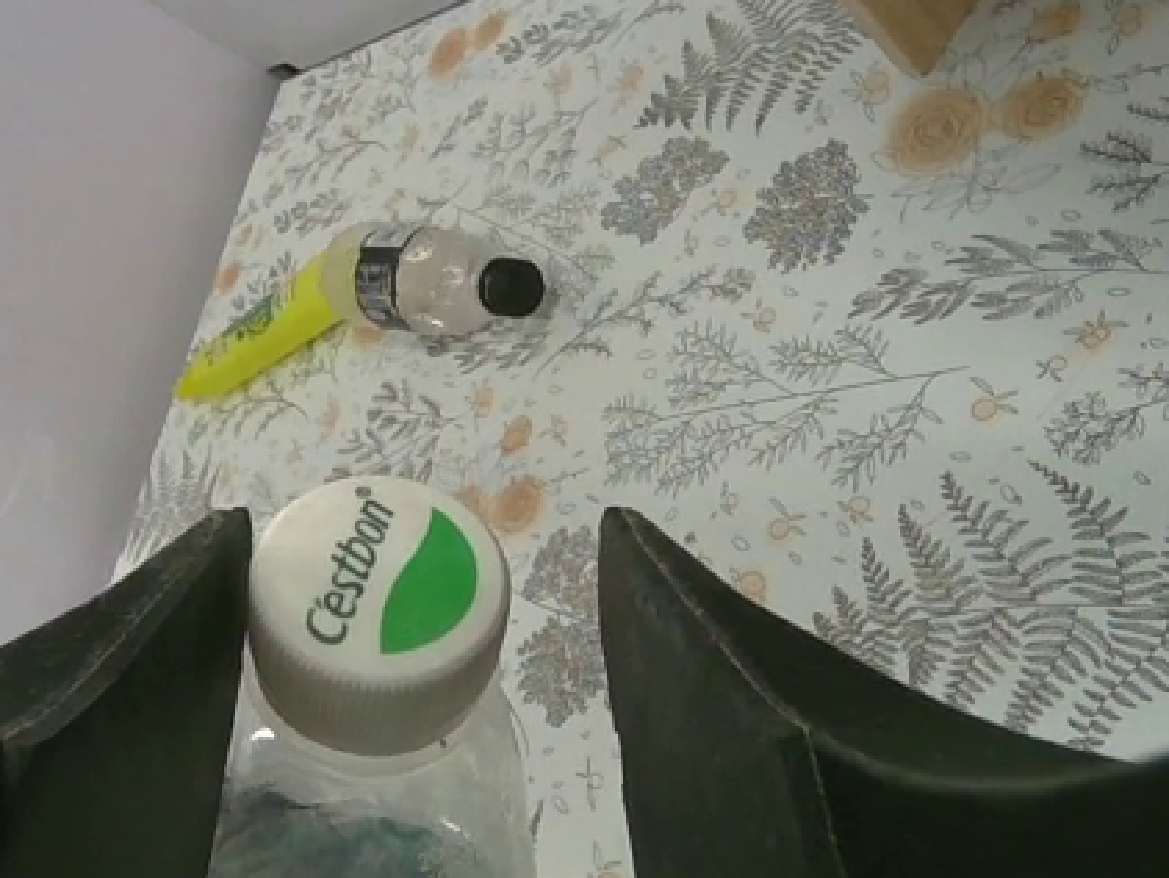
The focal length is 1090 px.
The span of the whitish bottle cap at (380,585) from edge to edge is 3.0 cm.
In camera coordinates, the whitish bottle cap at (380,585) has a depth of 12.9 cm.
